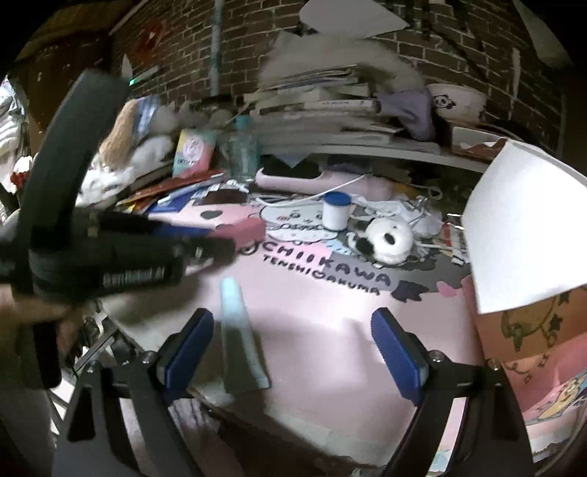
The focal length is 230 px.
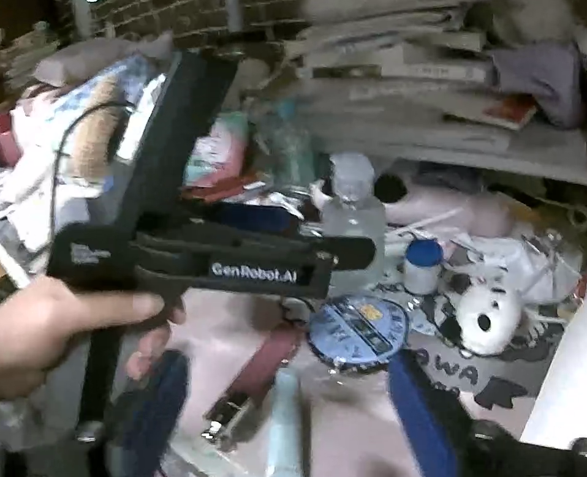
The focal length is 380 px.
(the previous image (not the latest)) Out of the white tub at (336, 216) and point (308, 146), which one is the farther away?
point (308, 146)
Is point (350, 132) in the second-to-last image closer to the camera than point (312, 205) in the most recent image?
yes
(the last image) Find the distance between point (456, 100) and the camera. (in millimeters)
~337 millimeters
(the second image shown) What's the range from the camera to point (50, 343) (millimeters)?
~143 millimeters
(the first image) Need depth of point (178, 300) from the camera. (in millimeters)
~158 millimeters
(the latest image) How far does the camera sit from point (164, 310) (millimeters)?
~164 millimeters
